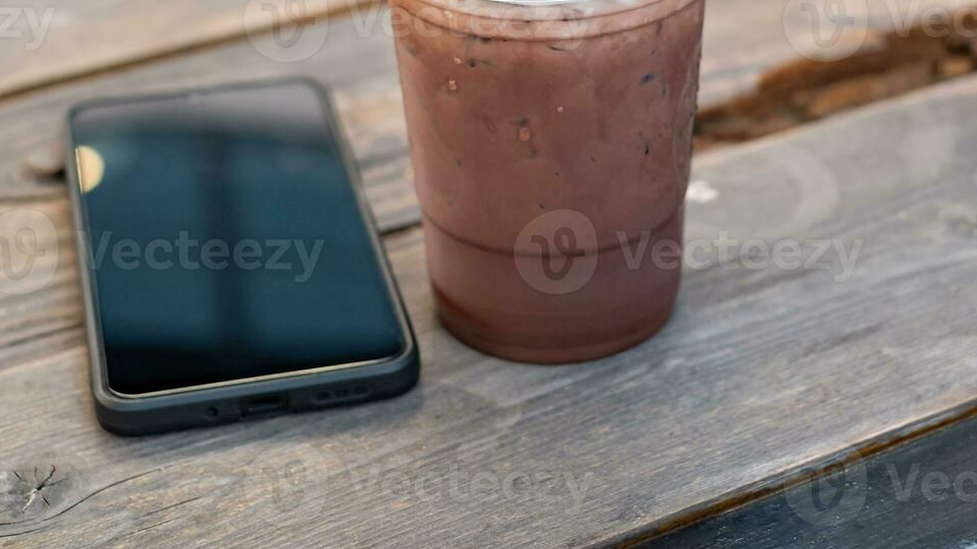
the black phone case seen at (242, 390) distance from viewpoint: 55.4 centimeters
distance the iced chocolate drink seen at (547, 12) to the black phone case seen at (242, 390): 12.0 centimeters
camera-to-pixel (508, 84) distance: 54.8 centimeters
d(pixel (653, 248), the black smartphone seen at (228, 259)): 11.4 centimeters
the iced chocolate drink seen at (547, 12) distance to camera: 53.5 centimeters
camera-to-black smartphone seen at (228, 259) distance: 59.9 centimeters
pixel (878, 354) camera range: 58.0 centimeters
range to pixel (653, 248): 58.2 centimeters
